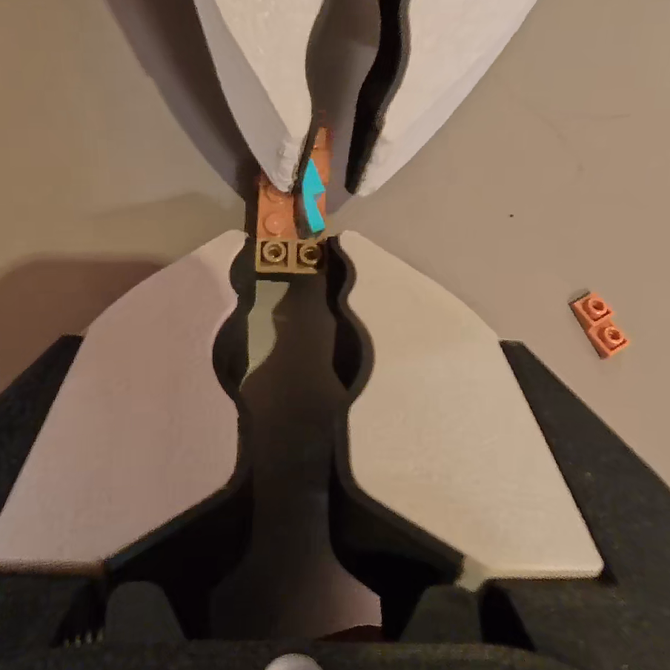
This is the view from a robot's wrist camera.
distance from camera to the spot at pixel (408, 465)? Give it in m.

About 0.077 meters

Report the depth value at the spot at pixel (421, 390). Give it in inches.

About 3.5 inches

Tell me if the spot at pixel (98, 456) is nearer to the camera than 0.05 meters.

No

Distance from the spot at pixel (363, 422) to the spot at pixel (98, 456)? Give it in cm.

About 3.4 centimeters

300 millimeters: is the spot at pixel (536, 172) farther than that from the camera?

No

